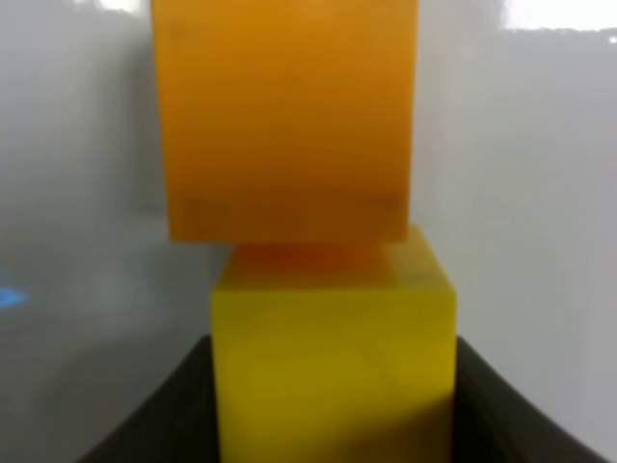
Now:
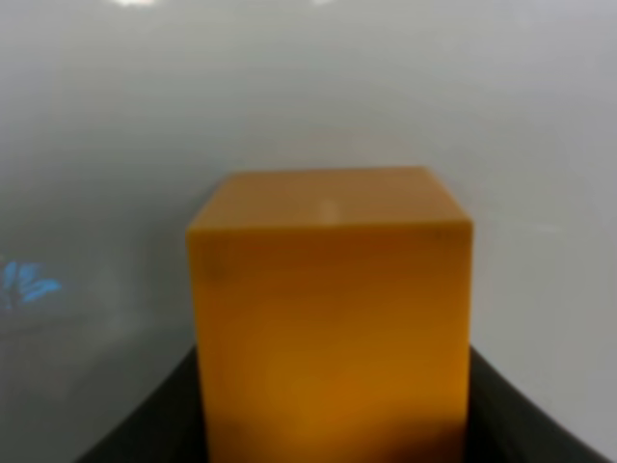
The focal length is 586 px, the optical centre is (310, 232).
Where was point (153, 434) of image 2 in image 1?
on the gripper
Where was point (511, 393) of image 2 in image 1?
on the gripper
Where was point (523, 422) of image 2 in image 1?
on the gripper
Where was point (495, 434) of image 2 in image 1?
on the gripper
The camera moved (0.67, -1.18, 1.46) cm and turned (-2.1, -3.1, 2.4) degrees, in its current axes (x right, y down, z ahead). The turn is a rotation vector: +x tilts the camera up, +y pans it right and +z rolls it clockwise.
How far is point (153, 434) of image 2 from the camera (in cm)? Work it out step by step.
Same point in image 1: it moves with the camera, so can't triangulate
Depth ~ 10.1 cm
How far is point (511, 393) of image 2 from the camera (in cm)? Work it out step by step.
Same point in image 1: it moves with the camera, so can't triangulate
Depth ~ 10.7 cm
